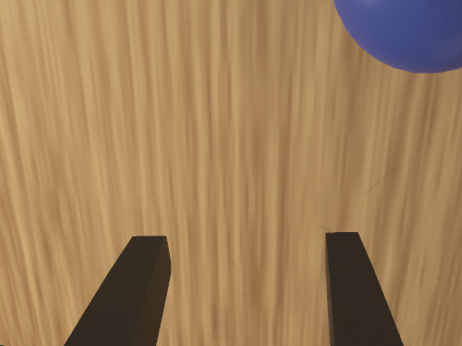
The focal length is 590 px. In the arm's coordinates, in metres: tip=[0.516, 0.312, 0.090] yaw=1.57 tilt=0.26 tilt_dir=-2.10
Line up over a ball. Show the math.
Ball: at (430, 12)
Where the gripper would land: (356, 32)
Offset right in the picture ~ 0.031 m
Offset up in the picture ~ 0.025 m
Picture right, in the arm's axes = (cos(yaw), sin(yaw)) = (cos(1.57), sin(1.57)) = (0.001, 1.000)
Picture up, in the arm's axes = (-sin(yaw), cos(yaw)) = (-1.000, 0.001)
Move = offset right * picture right + offset up * picture up = 0.031 * (0.001, 1.000) + 0.025 * (-1.000, 0.001) = (-0.025, 0.031) m
Target = tip + move = (0.516, 0.312) + (-0.025, 0.031) = (0.491, 0.343) m
Distance to move = sqrt((-0.025)**2 + 0.031**2) = 0.040 m
Lined up to begin with (within 0.02 m)? 0.040 >= 0.02, so no
